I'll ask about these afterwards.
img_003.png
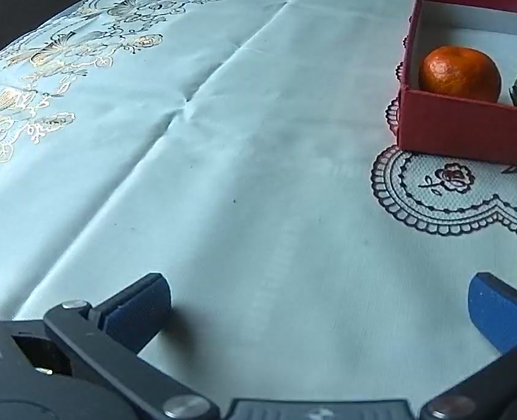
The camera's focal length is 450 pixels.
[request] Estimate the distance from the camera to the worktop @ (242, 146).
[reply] ~23.0 centimetres
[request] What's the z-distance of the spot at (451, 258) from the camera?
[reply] ~16.2 centimetres
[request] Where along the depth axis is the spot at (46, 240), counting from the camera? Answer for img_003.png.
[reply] ~19.5 centimetres
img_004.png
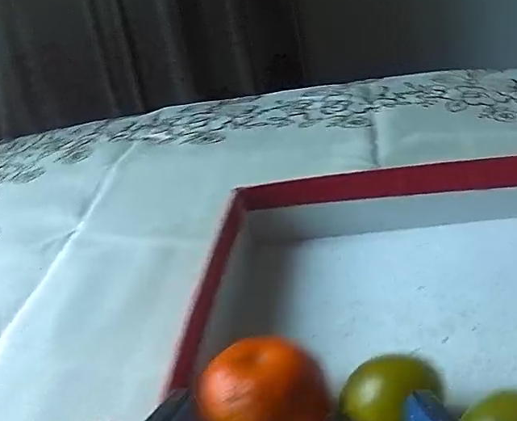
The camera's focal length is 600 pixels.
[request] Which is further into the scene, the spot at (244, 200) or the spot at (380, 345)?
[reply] The spot at (244, 200)
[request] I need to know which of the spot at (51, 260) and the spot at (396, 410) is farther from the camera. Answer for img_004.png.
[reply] The spot at (51, 260)
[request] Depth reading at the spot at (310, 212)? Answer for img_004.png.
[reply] ~31.9 centimetres
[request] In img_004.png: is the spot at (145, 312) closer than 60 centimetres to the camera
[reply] Yes
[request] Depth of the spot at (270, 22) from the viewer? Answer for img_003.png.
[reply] ~35.8 centimetres
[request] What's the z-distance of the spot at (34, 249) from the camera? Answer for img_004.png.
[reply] ~38.0 centimetres
